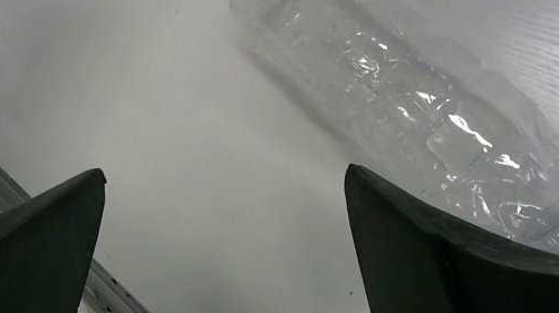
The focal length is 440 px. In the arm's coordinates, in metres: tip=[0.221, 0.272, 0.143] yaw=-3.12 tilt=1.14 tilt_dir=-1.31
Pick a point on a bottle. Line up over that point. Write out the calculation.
Bottle: pixel (494, 166)
Going straight down, the gripper lands at: (328, 190)
Gap right in the picture ≈ 0.084 m
Gap up in the picture ≈ 0.007 m
Picture right, in the arm's axes = (cos(yaw), sin(yaw)) = (cos(-3.12), sin(-3.12)) = (-1.000, -0.022)
Picture up, in the arm's axes = (-sin(yaw), cos(yaw)) = (0.022, -1.000)
Move = gap right × picture right + gap up × picture up = 0.084 × (-1.000, -0.022) + 0.007 × (0.022, -1.000) = (-0.084, -0.009) m
Goal = tip + move = (0.221, 0.272) + (-0.084, -0.009) = (0.137, 0.263) m
Distance to move = √((-0.084)² + (-0.009)²) = 0.084 m
Already lined up (within 0.02 m)? 0.084 ≥ 0.02, so no
